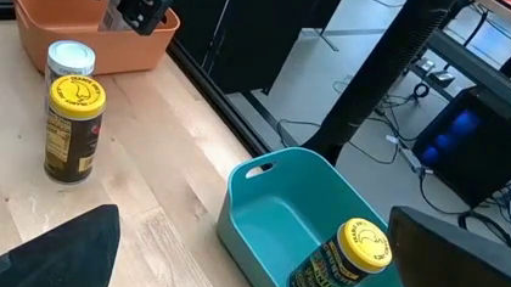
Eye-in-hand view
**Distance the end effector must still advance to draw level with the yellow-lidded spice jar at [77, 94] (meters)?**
0.252

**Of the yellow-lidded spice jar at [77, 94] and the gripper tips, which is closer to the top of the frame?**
the yellow-lidded spice jar at [77, 94]

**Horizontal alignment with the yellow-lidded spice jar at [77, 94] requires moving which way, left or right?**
left

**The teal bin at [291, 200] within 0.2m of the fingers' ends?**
no

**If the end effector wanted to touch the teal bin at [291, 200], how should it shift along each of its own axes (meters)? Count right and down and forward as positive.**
[0.080, 0.170, 0.336]

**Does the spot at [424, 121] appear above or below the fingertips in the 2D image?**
above

